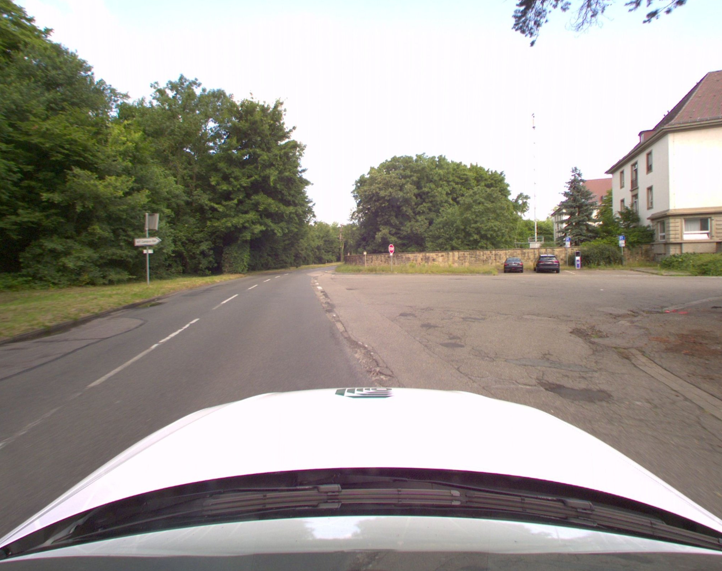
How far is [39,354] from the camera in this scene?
605 cm

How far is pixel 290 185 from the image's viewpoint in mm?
35749

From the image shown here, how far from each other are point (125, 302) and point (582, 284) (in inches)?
774

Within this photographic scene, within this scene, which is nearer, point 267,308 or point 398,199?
point 267,308

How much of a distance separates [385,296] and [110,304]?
9.45 m

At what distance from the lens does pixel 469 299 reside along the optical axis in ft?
39.8

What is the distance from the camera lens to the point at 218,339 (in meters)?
6.62

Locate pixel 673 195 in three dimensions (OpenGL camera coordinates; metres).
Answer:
(27.38, 7.75, -29.93)

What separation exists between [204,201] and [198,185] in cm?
464

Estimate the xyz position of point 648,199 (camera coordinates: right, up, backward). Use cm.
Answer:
(2920, 859, -3473)

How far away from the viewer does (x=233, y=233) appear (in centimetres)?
3578

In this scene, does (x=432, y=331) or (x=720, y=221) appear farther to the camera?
(x=720, y=221)

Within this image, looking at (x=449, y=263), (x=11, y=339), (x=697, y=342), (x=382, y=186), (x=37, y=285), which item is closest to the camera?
(x=697, y=342)

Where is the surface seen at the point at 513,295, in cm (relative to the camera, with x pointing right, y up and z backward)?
(579, -35, -1325)

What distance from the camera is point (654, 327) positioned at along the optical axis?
7505 millimetres

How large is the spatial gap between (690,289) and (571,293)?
5323 millimetres

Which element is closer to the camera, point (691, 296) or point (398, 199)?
point (691, 296)

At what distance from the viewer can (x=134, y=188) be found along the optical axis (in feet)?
72.7

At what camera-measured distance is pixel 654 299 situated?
1263 cm

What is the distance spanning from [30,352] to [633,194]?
165 feet

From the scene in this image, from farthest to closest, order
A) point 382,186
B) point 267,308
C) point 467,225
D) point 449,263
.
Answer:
point 382,186, point 467,225, point 449,263, point 267,308

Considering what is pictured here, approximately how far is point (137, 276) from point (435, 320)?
25.2 meters

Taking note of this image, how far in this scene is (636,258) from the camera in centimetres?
3404
